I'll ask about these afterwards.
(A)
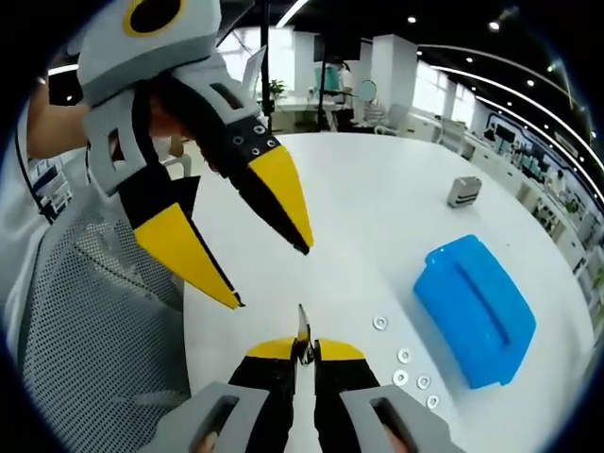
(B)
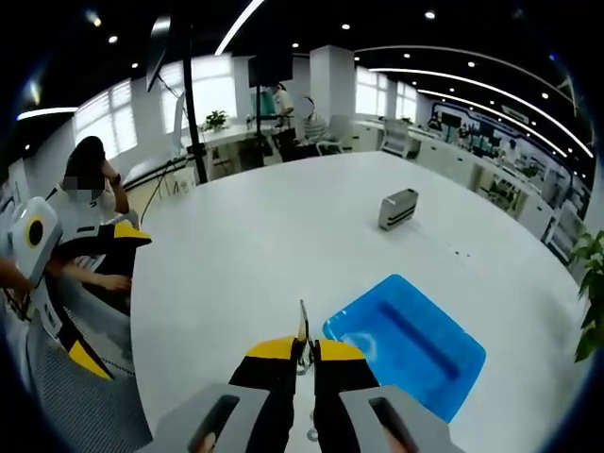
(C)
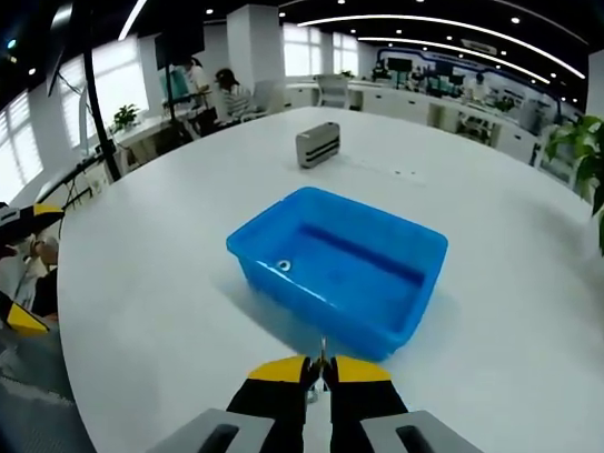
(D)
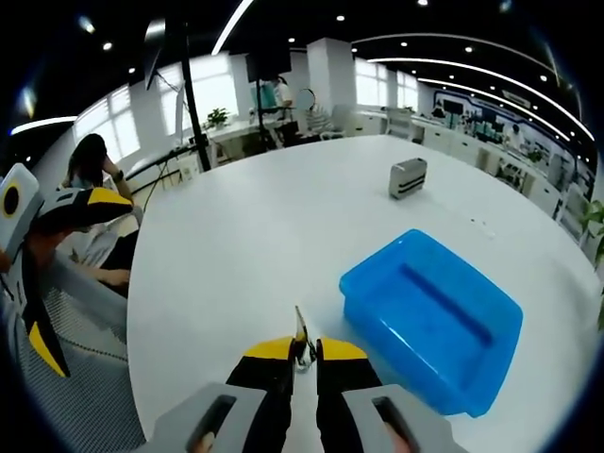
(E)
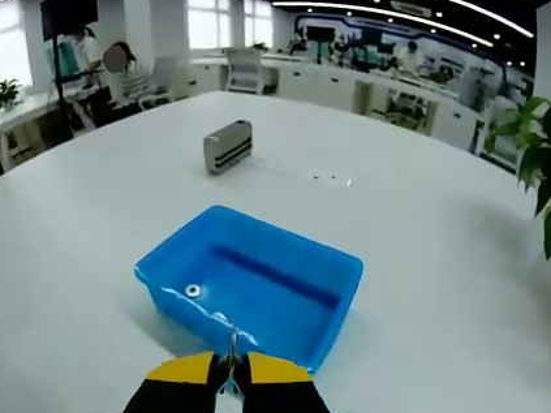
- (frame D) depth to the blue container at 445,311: 16.7 cm
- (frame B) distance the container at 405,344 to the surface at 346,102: 538.6 cm
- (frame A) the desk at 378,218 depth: 29.9 cm
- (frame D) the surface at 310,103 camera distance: 176.9 cm
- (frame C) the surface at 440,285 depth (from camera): 20.6 cm
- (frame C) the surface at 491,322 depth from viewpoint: 15.9 cm
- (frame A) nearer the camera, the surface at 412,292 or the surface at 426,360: The surface at 426,360
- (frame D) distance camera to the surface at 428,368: 9.3 cm
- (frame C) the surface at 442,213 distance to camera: 30.3 cm
